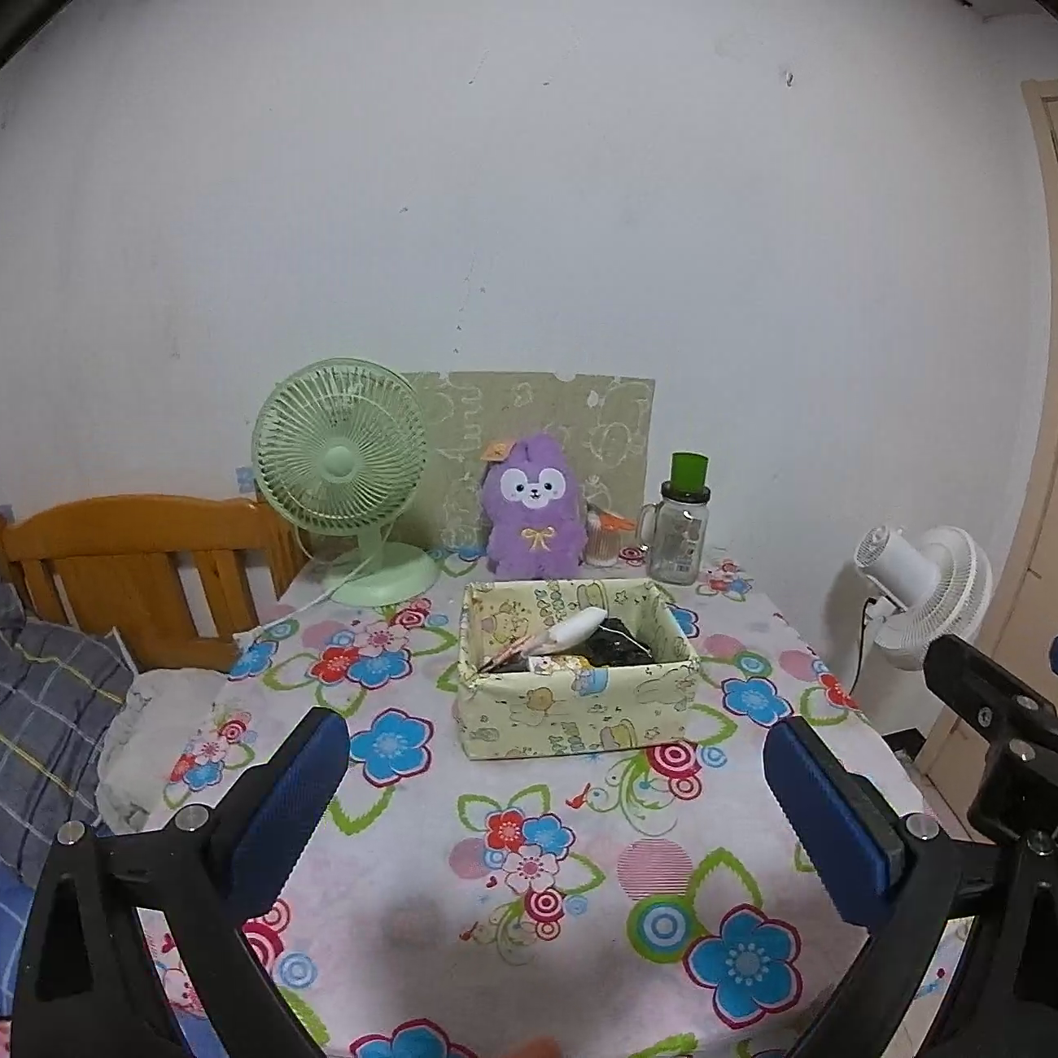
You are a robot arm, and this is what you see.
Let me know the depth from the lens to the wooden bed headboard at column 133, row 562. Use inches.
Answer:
28.2 inches.
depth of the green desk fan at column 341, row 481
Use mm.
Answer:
523 millimeters.
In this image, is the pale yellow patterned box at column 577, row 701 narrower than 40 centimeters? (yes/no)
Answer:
Yes.
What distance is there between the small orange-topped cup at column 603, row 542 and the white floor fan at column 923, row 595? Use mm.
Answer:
599 millimeters.
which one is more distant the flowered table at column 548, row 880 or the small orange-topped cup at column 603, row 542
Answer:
The small orange-topped cup.
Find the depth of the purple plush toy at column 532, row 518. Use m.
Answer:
0.688 meters.
